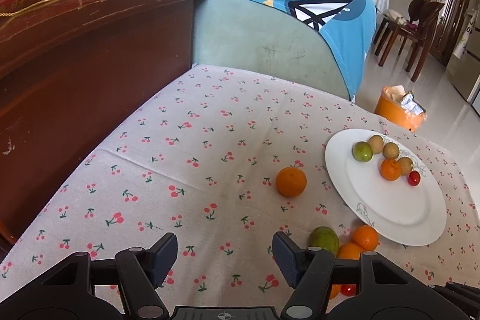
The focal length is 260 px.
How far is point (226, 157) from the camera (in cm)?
29.6
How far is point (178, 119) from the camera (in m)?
0.33
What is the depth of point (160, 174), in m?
0.27
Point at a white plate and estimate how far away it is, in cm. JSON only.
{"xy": [407, 215], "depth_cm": 25.9}
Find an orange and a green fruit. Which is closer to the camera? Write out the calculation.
Orange: at (290, 179), depth ≈ 25.8 cm
Green fruit: at (324, 238), depth ≈ 20.9 cm
Comparison: 20.9 < 25.8
Closer: green fruit
